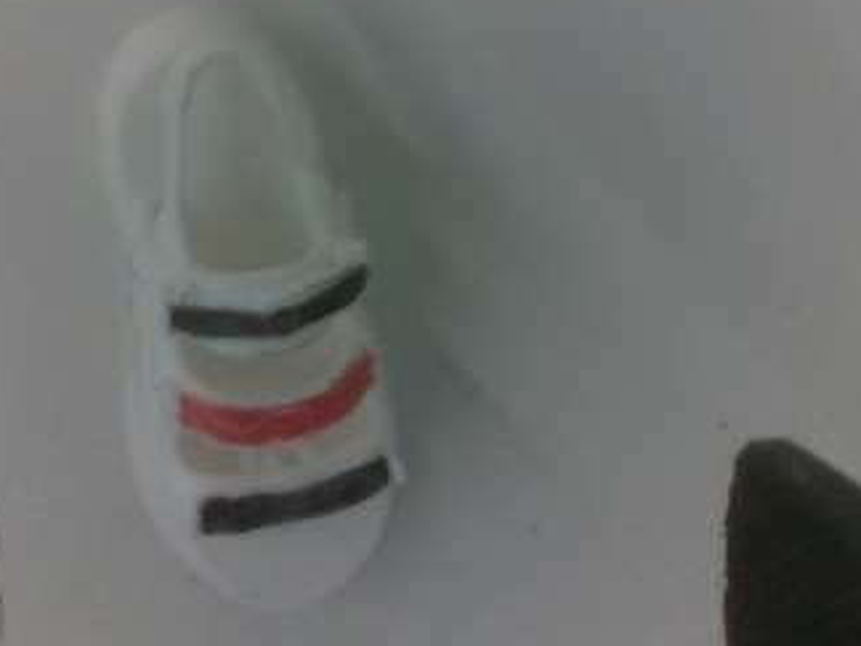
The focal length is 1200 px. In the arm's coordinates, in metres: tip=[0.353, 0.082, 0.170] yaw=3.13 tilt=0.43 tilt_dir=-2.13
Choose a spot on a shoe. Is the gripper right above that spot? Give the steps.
Shoe: at (251, 352)
Going straight down, the gripper lands at: (202, 367)
Gap right in the image ≈ 0.011 m
Gap up in the image ≈ 0.003 m
Image right, in the arm's axes = (cos(yaw), sin(yaw)) = (cos(3.13), sin(3.13)) = (-1.000, 0.012)
Image up, in the arm's axes = (-sin(yaw), cos(yaw)) = (-0.012, -1.000)
Move = gap right * image right + gap up * image up = 0.011 * (-1.000, 0.012) + 0.003 * (-0.012, -1.000) = (-0.011, -0.003) m
Goal = tip + move = (0.353, 0.082) + (-0.011, -0.003) = (0.342, 0.079) m
Distance to move = sqrt((-0.011)^2 + (-0.003)^2) = 0.011 m
Lined up (within 0.02 m)? 0.011 < 0.02, so yes
